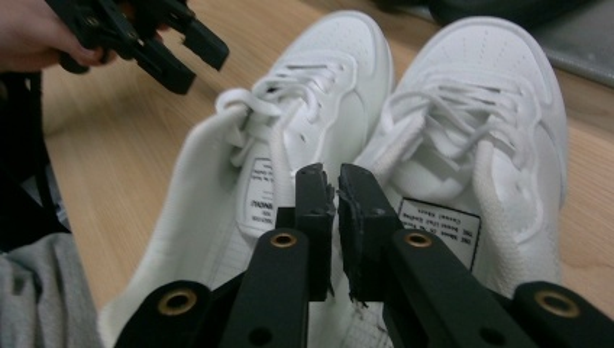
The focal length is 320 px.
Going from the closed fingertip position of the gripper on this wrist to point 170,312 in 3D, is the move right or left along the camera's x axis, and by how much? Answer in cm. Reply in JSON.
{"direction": "left", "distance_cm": 3.2}

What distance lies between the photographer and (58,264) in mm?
256

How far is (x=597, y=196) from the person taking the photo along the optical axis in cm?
18.4

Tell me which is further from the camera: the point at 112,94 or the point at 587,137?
the point at 112,94

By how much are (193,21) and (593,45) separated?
1.017ft

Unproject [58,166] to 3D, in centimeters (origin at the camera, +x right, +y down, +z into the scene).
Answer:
(-25.4, -0.8, 32.1)

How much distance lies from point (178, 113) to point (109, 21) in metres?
0.113

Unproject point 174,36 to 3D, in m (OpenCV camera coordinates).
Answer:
(-0.169, -0.175, 0.401)

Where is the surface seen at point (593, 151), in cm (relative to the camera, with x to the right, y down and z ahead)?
(18.2, -1.4, 19.9)

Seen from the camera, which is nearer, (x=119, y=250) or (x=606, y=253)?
(x=606, y=253)

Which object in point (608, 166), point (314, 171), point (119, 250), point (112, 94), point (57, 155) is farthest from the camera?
point (112, 94)

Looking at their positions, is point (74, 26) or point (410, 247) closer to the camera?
point (410, 247)

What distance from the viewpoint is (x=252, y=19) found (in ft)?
1.240

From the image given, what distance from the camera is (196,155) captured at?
14.6cm

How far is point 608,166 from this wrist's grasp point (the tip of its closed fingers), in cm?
19.4

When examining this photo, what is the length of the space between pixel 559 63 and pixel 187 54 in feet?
1.191

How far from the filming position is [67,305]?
23.4 cm

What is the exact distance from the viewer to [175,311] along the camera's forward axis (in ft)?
0.178

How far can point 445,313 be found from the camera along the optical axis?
2.03 inches

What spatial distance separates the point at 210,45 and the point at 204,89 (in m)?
0.073

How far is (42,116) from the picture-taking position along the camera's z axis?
36.7 centimetres

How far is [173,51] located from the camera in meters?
0.384

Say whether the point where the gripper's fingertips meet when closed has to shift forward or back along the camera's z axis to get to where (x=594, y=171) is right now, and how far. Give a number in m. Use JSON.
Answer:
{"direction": "forward", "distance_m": 0.080}

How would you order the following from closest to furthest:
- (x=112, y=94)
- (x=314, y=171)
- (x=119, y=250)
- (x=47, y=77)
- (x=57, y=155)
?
(x=314, y=171), (x=119, y=250), (x=57, y=155), (x=112, y=94), (x=47, y=77)

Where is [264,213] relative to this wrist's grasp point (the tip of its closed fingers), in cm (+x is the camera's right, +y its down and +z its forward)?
(-3.1, 1.5, 5.5)

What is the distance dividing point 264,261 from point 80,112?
400mm
